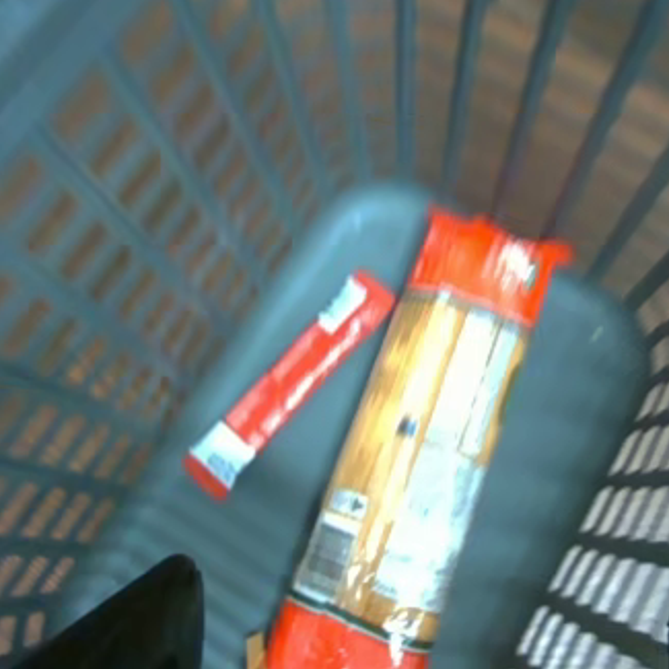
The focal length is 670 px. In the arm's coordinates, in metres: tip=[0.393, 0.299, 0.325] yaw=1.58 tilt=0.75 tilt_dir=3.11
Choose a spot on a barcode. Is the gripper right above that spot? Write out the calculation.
Barcode: at (326, 560)
Where the gripper would land: (407, 562)
Offset right in the picture ≈ -0.044 m
Offset up in the picture ≈ 0.000 m
Picture right, in the arm's axes = (cos(yaw), sin(yaw)) = (cos(1.58), sin(1.58)) = (-0.009, 1.000)
Picture up, in the arm's axes = (-sin(yaw), cos(yaw)) = (-1.000, -0.009)
Move = offset right × picture right + offset up × picture up = -0.044 × (-0.009, 1.000) + 0.000 × (-1.000, -0.009) = (0.000, -0.044) m
New position = tip + move = (0.393, 0.299) + (0.000, -0.044) = (0.393, 0.255) m
Distance to move = √(0.000² + (-0.044)²) = 0.044 m
Lined up (within 0.02 m)? 0.044 ≥ 0.02, so no
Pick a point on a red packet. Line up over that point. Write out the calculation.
Red packet: at (233, 441)
Where the gripper would land: (407, 562)
Offset right in the picture ≈ -0.102 m
Offset up in the picture ≈ 0.067 m
Picture right, in the arm's axes = (cos(yaw), sin(yaw)) = (cos(1.58), sin(1.58)) = (-0.009, 1.000)
Picture up, in the arm's axes = (-sin(yaw), cos(yaw)) = (-1.000, -0.009)
Move = offset right × picture right + offset up × picture up = -0.102 × (-0.009, 1.000) + 0.067 × (-1.000, -0.009) = (-0.066, -0.103) m
New position = tip + move = (0.393, 0.299) + (-0.066, -0.103) = (0.327, 0.196) m
Distance to move = √((-0.066)² + (-0.103)²) = 0.122 m
Already lined up (within 0.02 m)? 0.122 ≥ 0.02, so no
